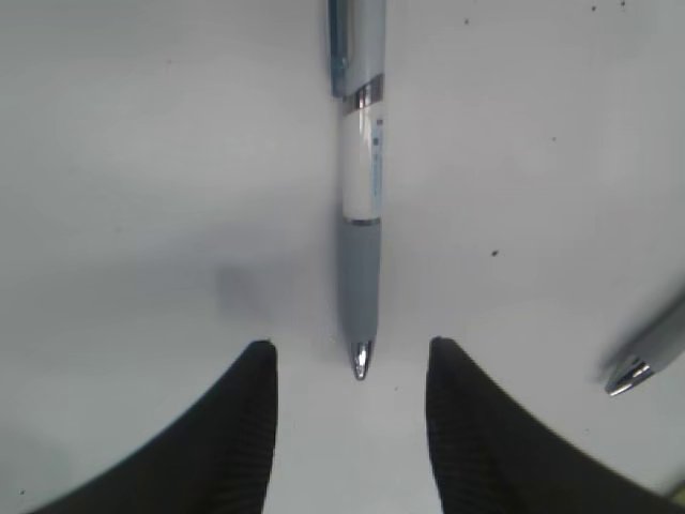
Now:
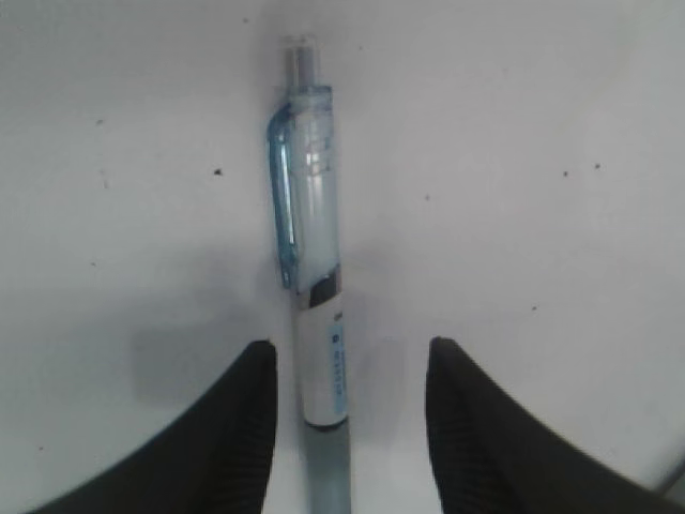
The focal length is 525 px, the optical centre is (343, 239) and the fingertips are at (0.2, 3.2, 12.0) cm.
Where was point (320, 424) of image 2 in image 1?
[357, 218]
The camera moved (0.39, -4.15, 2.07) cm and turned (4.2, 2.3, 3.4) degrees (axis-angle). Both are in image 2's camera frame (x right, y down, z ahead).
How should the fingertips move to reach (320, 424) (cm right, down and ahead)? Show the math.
Match in image 1: (357, 218)
Lens distortion: small
Corrected for the turn = (357, 218) rotated by (-4.2, -2.3, -3.4) degrees = (336, 256)
Parallax in y = 256 - 424 = -168 px
Pixels from centre = 256 - 239 = 17 px
Depth = (focal length * move down - pixels from centre * move ahead) / parallax = (525 * (-4.15) - 17 * 2.07) / (-168) = (-2178.75 - 35.19) / (-168) = -2213.94 / (-168) = 13.2 cm
Right of the camera = (x - centre x) * depth / focal length = (320 - 343) * 13.2 / 525 = -0.6 cm
Down from the camera = (y - centre y) * depth / focal length = (424 - 239) * 13.2 / 525 = 4.7 cm
Offset = (right, down, depth) - fingertips = (-0.6, 4.7, 13.2) - (0.2, 3.2, 12.0) = (-0.8, 1.5, 1.2) cm
Between the fingers? maybe
